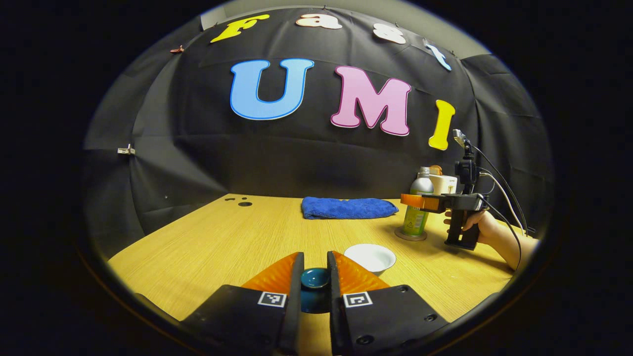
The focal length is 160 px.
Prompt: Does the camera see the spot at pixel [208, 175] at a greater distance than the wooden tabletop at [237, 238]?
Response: Yep

